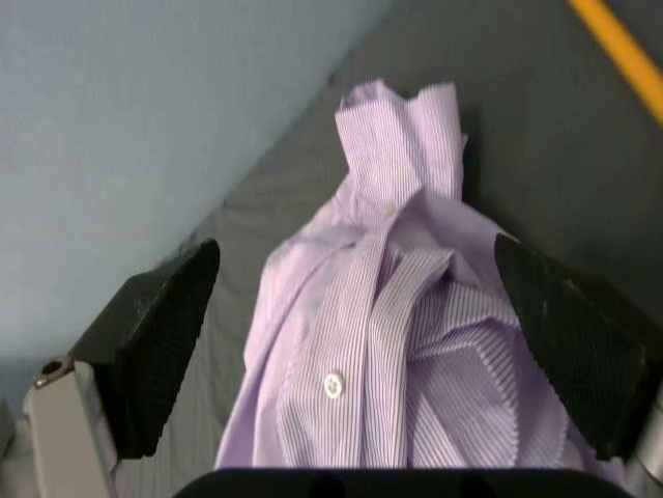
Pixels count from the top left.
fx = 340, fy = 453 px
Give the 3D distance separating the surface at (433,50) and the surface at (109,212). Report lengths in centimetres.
57.9 cm

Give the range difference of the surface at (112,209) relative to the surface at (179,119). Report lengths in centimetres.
10.7 cm

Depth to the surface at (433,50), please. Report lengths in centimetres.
33.7 cm

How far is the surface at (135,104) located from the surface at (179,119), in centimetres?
5.8 cm

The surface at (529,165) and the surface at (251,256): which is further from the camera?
the surface at (251,256)

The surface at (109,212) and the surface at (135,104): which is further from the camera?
the surface at (109,212)

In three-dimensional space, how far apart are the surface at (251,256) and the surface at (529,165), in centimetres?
37.4 cm

